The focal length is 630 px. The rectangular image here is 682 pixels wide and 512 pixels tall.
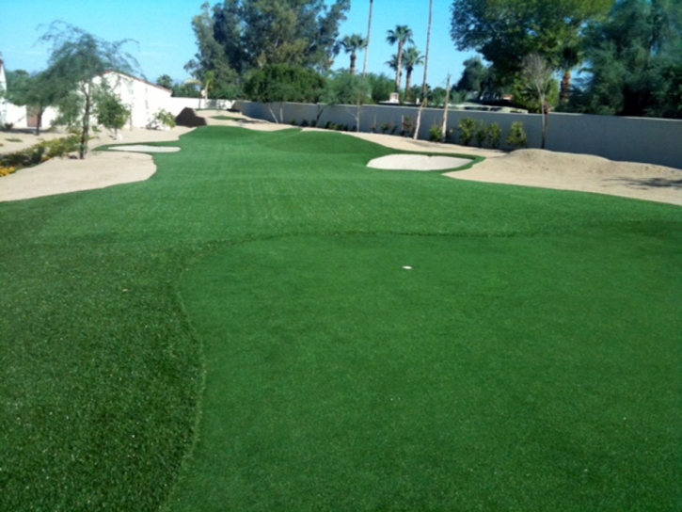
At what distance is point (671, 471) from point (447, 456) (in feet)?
4.76

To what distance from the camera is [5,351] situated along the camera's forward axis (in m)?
5.56

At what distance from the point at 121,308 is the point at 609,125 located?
2258cm

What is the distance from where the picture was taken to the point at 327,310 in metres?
6.90

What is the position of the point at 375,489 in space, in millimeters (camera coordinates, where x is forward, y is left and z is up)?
(3859, -215, -1442)

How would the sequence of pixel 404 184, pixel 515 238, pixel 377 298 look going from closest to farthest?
pixel 377 298 → pixel 515 238 → pixel 404 184

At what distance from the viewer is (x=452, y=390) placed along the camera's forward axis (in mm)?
5109

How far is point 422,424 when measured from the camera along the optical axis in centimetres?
460

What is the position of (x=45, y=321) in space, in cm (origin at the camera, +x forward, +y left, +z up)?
(628, 296, -66)

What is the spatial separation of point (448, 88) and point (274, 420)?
30.4 m

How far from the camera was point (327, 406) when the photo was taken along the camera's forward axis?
4.82m

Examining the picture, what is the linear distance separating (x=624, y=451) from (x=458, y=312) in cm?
279

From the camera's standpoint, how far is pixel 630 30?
3362cm

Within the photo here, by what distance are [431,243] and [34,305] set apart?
19.6 ft

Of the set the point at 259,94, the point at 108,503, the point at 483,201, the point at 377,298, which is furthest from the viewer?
the point at 259,94

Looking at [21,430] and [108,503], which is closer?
[108,503]

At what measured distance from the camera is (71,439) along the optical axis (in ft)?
14.0

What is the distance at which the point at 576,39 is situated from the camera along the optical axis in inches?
1727

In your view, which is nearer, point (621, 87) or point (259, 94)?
point (621, 87)

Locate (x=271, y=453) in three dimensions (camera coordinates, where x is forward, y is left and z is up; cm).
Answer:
(421, 47, -133)

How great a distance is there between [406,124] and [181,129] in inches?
800

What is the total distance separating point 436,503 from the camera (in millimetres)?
3752

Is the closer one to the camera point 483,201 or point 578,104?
point 483,201
